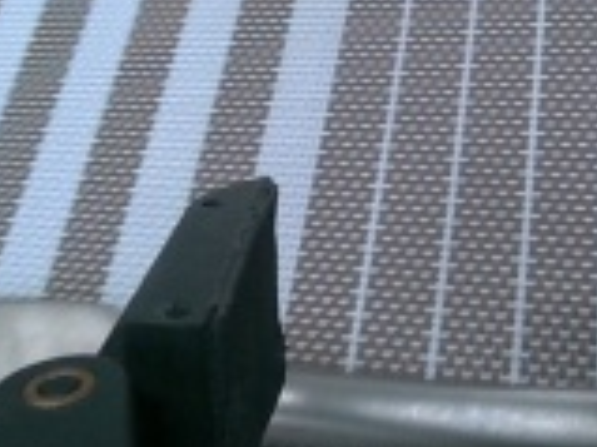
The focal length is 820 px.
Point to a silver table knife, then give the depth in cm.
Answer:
(467, 422), 11.5 cm

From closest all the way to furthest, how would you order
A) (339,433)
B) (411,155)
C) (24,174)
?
1. (339,433)
2. (411,155)
3. (24,174)

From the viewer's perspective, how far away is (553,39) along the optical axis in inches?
5.72

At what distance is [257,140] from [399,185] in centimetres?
2.9

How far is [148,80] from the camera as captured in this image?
16.5cm

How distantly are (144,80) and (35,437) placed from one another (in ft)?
0.365

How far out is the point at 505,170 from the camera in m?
0.137

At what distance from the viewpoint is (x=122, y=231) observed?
15.2cm

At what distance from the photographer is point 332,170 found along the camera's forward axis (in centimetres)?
14.6

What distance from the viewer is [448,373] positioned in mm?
125

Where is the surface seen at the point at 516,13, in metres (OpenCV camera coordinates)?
(0.041, -0.040, 0.150)

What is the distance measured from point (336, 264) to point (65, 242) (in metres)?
0.051

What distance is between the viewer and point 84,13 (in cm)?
17.7

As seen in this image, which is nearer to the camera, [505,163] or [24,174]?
[505,163]

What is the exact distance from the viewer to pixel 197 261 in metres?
0.081

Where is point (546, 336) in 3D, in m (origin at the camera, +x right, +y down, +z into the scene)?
(0.039, 0.017, 0.124)

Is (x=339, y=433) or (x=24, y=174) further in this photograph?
(x=24, y=174)

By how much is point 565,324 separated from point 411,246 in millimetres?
28
